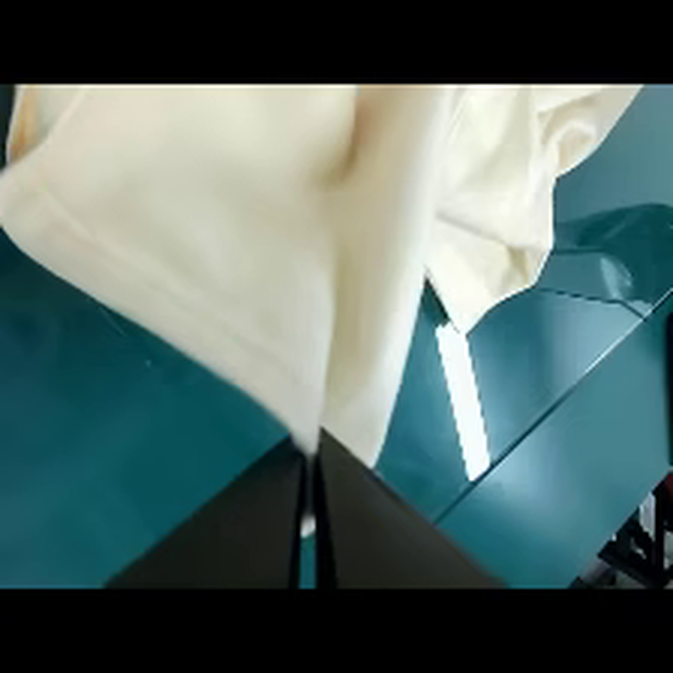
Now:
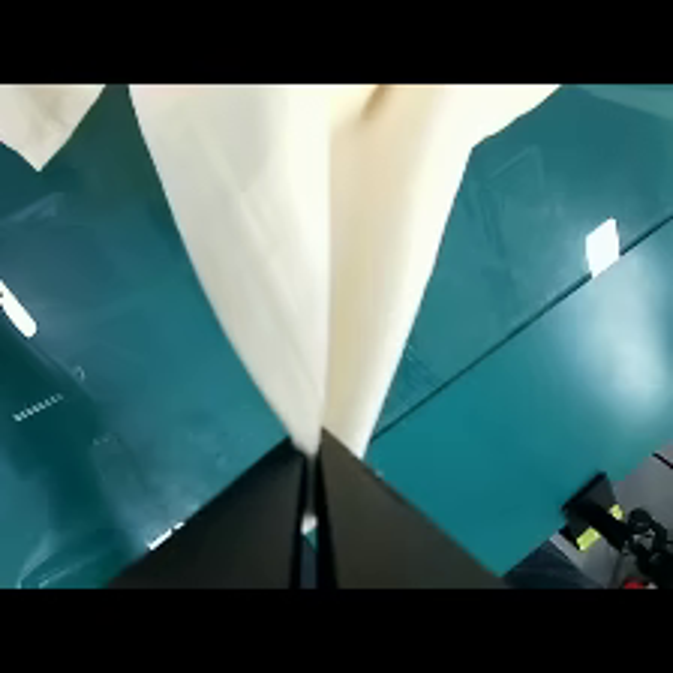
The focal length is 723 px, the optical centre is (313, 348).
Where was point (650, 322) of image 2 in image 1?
[547, 494]
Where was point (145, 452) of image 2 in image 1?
out of view
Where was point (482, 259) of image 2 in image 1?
[402, 460]
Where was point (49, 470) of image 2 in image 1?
out of view
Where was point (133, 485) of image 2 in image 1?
out of view
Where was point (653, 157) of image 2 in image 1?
[547, 349]
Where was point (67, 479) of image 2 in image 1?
out of view
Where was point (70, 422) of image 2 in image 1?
out of view
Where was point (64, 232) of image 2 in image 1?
out of view
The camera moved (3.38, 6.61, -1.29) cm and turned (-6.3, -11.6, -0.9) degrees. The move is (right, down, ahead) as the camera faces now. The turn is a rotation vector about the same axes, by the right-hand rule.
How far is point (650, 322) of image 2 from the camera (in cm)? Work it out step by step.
Match in image 1: (547, 494)
Lens distortion: small
Without the rotation = (547, 494) rotated by (6.3, 11.6, 0.9) degrees = (715, 427)
Shift in y = 427 - 322 = 105 px
Pixels from centre = 427 - 348 = 79 px
Depth = (focal length × move down - pixels from centre × move ahead) / shift = (723 × 6.61 - 79 × (-1.29)) / 105 = (4779.03 - (-101.91)) / 105 = 4880.94 / 105 = 46.5 cm
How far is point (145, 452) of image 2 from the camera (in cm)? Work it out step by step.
Match in image 1: out of view, so can't triangulate
Depth by eye ≈ 33.4 cm
